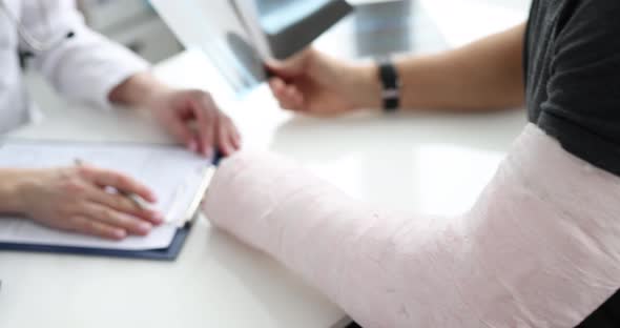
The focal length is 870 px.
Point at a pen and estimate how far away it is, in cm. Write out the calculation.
Position in the image: (123, 192)
Edges: (74, 160), (147, 207)
Apparent size = √((147 − 74)² + (207 − 160)²) = 87 px
Physical size ≈ 9.2 cm
Depth = focal length × physical size ÷ apparent size = 870 × 9.2 ÷ 87 = 92.0 cm
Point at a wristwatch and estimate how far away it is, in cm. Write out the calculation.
Position in the image: (389, 85)
Edges: (386, 58), (392, 111)
Apparent size = √((392 − 386)² + (111 − 58)²) = 53 px
Physical size ≈ 6.5 cm
Depth = focal length × physical size ÷ apparent size = 870 × 6.5 ÷ 53 = 106.7 cm
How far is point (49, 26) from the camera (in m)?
1.158
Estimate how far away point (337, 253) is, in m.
0.791
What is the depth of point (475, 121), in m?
1.013
